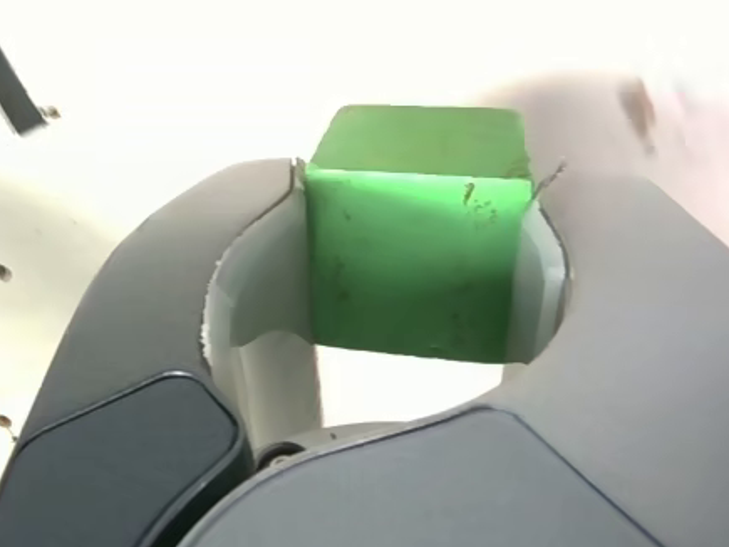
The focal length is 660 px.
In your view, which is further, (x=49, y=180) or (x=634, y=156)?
(x=49, y=180)

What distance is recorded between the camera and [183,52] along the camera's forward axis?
0.266 m

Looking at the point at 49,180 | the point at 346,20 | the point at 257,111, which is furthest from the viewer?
the point at 49,180

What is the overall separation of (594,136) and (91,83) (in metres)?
0.216

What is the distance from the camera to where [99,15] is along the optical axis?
0.260 m

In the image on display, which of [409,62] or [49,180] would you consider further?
[49,180]

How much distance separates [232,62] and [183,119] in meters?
0.036

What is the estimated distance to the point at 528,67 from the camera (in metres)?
0.258

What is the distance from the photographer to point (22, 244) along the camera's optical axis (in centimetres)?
32.7

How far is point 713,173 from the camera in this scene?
0.274 m

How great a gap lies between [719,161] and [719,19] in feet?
0.187

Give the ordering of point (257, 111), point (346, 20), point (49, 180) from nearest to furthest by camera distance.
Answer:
1. point (346, 20)
2. point (257, 111)
3. point (49, 180)

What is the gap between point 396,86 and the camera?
0.266m

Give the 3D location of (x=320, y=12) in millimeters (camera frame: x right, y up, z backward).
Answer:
(-17, 104, -253)

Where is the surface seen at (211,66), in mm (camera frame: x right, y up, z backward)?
(-65, 88, -268)

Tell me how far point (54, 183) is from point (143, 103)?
0.221ft

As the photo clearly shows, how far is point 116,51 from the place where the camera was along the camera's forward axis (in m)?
0.268

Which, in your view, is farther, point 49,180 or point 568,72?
point 49,180

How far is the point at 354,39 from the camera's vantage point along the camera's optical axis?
25.7 cm

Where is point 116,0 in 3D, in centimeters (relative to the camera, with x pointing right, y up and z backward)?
(-10.3, 11.3, -25.7)

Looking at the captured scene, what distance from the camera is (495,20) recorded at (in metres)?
0.249

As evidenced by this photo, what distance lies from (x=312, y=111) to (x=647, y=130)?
0.135 meters

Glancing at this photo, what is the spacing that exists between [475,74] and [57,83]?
0.183 metres
